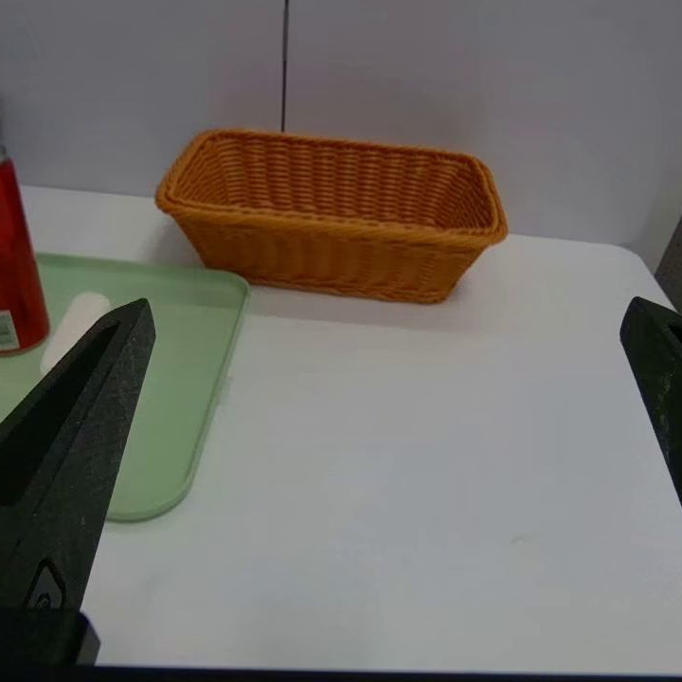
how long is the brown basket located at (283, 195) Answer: The estimated length of the brown basket located at (283, 195) is 0.280 meters.
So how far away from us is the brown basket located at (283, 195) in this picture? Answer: The z-distance from the camera to the brown basket located at (283, 195) is 0.655 meters.
